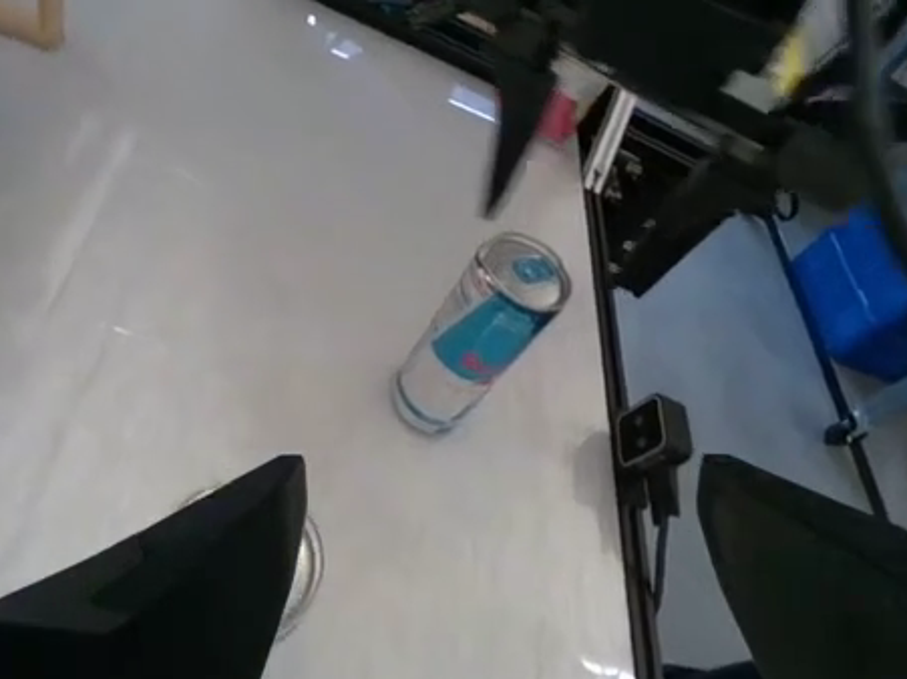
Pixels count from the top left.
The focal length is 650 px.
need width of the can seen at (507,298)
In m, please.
0.049 meters

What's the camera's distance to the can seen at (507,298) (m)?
0.319 meters

